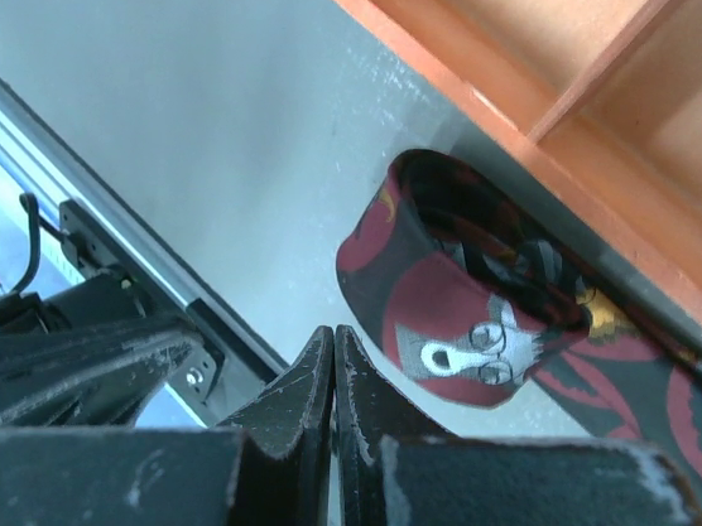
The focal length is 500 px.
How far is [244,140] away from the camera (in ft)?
0.86

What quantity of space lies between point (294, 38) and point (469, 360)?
156 mm

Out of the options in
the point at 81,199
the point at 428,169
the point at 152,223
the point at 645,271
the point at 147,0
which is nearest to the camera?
the point at 645,271

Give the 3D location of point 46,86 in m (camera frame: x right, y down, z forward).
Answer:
(-0.228, -0.132, 0.365)

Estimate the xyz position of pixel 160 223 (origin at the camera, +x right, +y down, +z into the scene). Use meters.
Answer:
(-0.135, -0.028, 0.350)

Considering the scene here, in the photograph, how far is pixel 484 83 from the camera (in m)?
0.14

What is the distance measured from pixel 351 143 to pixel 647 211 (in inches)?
4.96

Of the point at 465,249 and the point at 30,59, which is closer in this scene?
the point at 465,249

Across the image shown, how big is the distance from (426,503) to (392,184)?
141mm

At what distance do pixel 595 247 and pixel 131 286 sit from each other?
33.6 cm

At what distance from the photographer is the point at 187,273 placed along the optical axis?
1.177ft

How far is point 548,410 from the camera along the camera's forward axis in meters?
0.22

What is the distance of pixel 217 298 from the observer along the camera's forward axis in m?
0.35

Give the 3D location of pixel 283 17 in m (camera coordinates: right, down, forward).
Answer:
(-0.029, -0.107, 0.216)

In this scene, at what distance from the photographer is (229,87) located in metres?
0.25

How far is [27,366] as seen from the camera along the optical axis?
0.479 ft

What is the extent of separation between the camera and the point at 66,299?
1.171ft

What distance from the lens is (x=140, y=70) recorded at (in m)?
0.29

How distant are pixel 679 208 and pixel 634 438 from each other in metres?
0.10

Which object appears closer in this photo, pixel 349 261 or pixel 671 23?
pixel 671 23

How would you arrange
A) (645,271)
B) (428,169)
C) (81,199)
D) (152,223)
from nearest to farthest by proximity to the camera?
1. (645,271)
2. (428,169)
3. (152,223)
4. (81,199)

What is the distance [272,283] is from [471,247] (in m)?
0.15

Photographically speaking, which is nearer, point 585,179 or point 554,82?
point 585,179
